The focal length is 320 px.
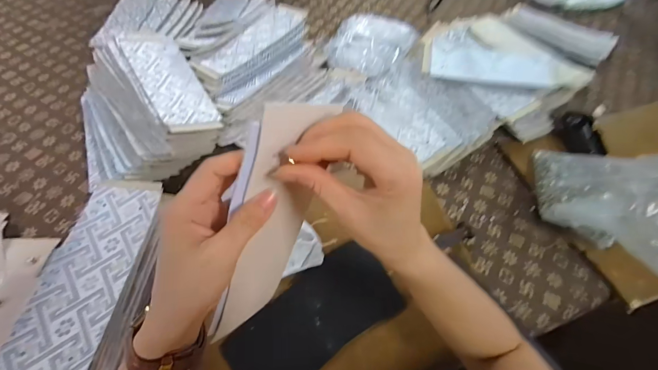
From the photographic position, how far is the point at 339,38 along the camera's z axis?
2.254 ft

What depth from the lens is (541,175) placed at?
0.530 m

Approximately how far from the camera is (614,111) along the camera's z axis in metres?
0.731

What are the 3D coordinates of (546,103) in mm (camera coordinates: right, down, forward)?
(429, -160, 621)

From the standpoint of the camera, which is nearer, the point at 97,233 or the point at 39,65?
the point at 97,233

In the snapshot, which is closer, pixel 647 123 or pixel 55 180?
pixel 55 180

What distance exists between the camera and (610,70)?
2.437 feet

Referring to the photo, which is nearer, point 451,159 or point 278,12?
point 451,159

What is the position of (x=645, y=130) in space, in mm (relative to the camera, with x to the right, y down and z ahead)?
(686, -119, 682)

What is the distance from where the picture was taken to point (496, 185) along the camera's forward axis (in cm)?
55.3

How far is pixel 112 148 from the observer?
51.4cm

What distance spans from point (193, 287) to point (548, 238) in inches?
20.79

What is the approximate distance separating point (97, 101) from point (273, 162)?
0.503 m

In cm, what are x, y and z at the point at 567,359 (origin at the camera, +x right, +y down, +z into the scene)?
(53.7, 39.4, 71.0)

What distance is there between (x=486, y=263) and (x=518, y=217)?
108 millimetres

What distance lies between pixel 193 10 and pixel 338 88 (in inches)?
17.72

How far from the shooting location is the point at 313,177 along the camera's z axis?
21.2 centimetres

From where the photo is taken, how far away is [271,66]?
0.595 meters

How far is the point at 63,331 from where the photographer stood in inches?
12.99

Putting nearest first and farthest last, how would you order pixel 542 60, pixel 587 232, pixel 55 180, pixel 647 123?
pixel 587 232 < pixel 55 180 < pixel 542 60 < pixel 647 123

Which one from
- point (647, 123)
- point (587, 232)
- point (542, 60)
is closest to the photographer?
point (587, 232)

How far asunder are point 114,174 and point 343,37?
1.685ft

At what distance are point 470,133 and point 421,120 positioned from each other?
0.289 feet
